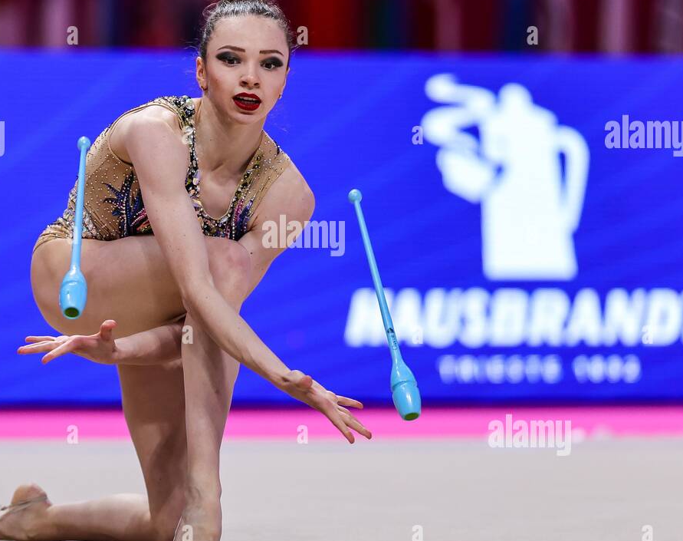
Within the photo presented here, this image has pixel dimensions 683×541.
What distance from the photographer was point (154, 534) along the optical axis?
557cm

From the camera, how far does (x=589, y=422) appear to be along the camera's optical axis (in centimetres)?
1076

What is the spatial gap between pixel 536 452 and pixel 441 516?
2707mm

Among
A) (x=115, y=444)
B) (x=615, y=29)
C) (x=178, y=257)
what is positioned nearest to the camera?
(x=178, y=257)

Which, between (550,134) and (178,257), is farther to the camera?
(550,134)

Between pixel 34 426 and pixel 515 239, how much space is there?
6.82 feet

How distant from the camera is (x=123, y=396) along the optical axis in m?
5.72

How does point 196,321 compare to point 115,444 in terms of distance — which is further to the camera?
point 115,444

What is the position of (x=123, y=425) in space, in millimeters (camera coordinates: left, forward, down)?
(787, 10342, 558)

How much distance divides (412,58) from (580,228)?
0.93 m

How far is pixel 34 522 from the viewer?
19.1 feet

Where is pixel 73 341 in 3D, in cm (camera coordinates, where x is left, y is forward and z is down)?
(46, 489, 12)

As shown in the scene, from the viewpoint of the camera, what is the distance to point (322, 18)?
586 inches

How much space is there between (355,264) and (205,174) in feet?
18.0

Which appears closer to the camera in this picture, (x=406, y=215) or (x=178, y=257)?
(x=178, y=257)

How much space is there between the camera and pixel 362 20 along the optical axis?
14847 mm

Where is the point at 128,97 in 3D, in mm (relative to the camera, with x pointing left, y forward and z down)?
(800, 10780, -647)

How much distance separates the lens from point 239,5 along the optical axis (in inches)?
214

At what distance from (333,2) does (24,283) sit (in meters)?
4.67

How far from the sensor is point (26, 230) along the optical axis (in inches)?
420

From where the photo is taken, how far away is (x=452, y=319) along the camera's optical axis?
36.3ft

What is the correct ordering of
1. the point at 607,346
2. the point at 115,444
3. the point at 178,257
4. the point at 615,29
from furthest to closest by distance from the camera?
the point at 615,29 → the point at 607,346 → the point at 115,444 → the point at 178,257

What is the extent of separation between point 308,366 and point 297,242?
48cm
